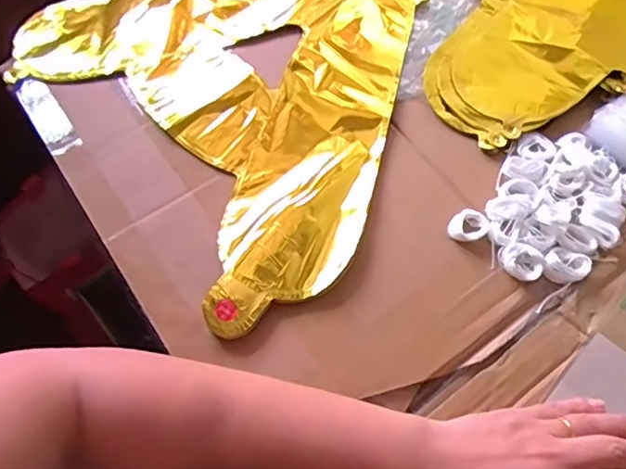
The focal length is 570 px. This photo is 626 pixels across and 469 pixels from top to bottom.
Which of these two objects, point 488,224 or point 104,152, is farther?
point 104,152

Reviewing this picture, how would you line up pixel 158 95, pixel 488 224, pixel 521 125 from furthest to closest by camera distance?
1. pixel 158 95
2. pixel 521 125
3. pixel 488 224

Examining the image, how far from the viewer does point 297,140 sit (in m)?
0.486

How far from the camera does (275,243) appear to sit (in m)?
0.438

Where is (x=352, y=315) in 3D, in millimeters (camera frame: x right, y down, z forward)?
(29, 59, 418)

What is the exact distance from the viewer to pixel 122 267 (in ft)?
1.478

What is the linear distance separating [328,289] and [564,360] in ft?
0.565

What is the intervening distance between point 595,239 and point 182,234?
32.0 cm

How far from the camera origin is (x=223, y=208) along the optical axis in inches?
18.07

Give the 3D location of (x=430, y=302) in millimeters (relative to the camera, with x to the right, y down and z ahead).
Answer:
(87, 50, 417)

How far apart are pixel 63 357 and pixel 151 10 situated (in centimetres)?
40.3

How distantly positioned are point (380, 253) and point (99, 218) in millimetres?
227

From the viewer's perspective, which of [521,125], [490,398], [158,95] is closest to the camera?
[490,398]

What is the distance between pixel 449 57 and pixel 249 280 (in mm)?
278

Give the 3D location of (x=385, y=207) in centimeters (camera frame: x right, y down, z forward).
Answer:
(5.7, -2.2, 45.1)

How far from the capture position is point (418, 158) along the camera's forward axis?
1.566 ft

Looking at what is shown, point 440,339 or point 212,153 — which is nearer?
point 440,339

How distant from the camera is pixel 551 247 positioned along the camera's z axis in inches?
16.74

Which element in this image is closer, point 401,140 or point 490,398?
point 490,398

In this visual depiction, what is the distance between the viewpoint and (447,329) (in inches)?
16.02

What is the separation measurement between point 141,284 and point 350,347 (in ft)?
0.546

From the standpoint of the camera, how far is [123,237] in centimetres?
46.0

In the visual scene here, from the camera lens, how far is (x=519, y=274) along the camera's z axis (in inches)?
16.39
